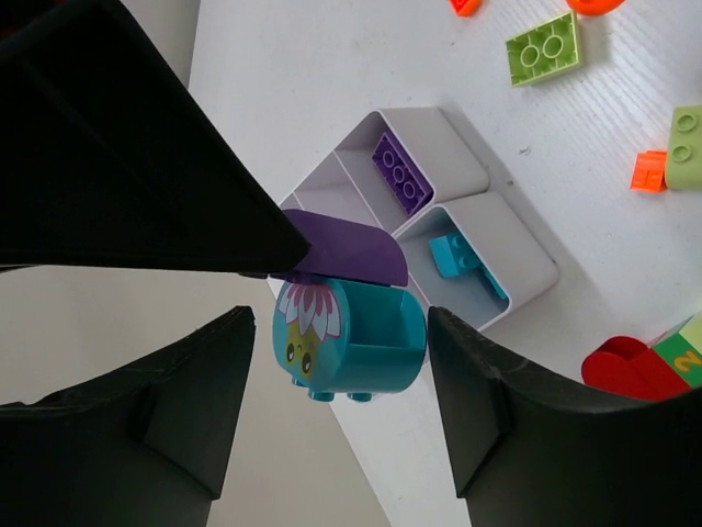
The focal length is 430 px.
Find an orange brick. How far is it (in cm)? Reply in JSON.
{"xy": [649, 172], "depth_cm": 25.4}
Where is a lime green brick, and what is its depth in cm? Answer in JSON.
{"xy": [678, 354], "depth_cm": 25.3}
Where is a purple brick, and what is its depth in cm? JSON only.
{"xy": [410, 187], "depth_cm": 34.7}
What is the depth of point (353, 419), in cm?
64.9
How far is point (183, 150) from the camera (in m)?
0.111
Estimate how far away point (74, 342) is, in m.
0.584
